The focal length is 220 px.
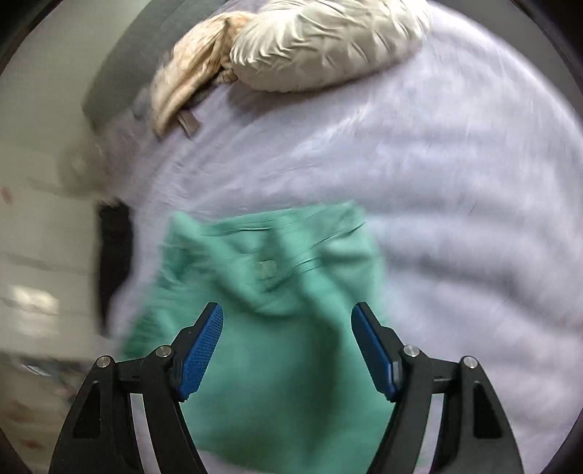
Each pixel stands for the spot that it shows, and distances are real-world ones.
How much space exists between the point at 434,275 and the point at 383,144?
0.443 ft

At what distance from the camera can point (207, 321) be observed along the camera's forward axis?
0.314 ft

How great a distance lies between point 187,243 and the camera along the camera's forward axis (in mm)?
286

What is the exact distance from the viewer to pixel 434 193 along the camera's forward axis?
0.530ft

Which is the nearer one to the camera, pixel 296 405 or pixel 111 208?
pixel 296 405

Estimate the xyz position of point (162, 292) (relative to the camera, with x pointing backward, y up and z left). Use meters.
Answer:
(-0.338, -0.080, 0.213)

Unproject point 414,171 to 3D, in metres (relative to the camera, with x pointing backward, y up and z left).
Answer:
(-0.175, 0.068, -0.117)

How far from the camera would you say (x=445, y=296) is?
14.4 cm

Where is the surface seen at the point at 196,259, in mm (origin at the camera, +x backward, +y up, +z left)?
(-285, -19, 122)

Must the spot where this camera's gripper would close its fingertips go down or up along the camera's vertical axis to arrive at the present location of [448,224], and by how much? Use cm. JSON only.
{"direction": "up", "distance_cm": 5.5}

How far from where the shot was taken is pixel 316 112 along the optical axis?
0.251 meters

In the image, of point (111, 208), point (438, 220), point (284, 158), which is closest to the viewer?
point (438, 220)

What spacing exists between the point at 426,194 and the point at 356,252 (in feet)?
0.272

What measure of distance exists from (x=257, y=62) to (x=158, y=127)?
0.414 meters

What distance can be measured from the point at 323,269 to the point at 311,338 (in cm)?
6.2

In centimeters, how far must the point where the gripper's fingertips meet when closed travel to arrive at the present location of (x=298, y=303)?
7.3

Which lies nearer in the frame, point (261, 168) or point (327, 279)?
point (327, 279)

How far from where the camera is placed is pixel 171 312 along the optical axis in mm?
313

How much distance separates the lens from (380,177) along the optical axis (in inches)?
7.55

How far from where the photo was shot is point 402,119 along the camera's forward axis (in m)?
0.187

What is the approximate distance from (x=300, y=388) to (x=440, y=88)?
352mm

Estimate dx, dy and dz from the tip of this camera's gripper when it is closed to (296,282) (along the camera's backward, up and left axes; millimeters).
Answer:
(-76, 3, -7)

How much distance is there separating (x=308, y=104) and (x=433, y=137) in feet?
0.560

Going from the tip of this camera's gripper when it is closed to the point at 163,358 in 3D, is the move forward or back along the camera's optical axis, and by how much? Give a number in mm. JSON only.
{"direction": "back", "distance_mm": 62}

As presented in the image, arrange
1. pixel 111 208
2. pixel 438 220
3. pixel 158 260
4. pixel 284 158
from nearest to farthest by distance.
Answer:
1. pixel 438 220
2. pixel 284 158
3. pixel 158 260
4. pixel 111 208

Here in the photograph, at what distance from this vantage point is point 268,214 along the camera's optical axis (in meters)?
0.244

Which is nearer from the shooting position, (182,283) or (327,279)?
(327,279)
